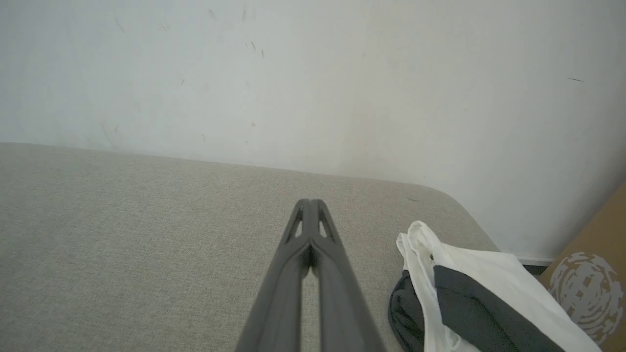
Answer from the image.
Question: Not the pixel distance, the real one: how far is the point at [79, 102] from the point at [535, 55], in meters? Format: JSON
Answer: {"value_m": 1.001}

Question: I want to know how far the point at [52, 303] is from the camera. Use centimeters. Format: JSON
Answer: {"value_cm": 19.3}

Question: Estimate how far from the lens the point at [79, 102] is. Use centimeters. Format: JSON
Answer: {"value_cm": 55.4}

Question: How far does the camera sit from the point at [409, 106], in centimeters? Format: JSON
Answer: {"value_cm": 51.8}

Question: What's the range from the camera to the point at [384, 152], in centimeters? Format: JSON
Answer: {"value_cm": 57.9}

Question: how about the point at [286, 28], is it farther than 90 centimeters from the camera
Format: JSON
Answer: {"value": false}

